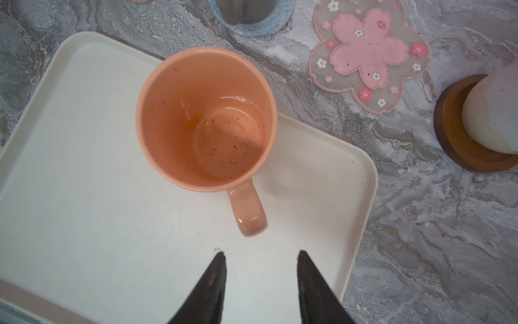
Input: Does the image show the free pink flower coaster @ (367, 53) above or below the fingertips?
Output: above
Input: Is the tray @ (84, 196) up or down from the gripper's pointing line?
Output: down
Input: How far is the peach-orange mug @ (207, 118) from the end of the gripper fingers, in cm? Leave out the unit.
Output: 14.6
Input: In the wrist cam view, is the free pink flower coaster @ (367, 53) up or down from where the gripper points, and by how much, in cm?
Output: 9.4 up
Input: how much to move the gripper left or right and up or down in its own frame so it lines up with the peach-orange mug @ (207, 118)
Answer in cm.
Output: 5.4 left, then 3.6 up
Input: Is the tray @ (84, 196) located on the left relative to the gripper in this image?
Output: yes
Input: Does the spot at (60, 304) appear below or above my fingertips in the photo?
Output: below
